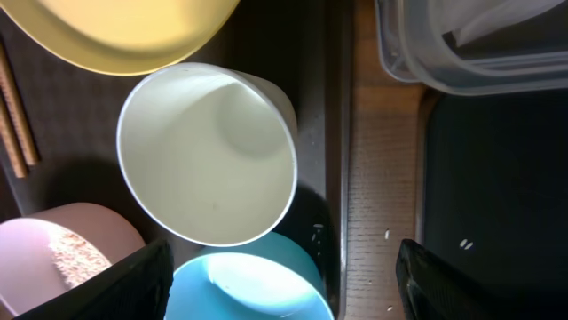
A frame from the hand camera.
**Question:** In this picture, how far from the camera is the cup at (209, 151)? A rough figure will do.
**Answer:** It's roughly 18 cm from the lens.

**Question:** Looking at this photo, what's the depth of the blue bowl at (249, 289)? A rough figure will do.
**Answer:** The blue bowl at (249, 289) sits about 24 cm away.

**Question:** Say which is nearer to the lens: the black tray at (497, 179) or the surface at (129, 200).
**Answer:** The black tray at (497, 179), it seems.

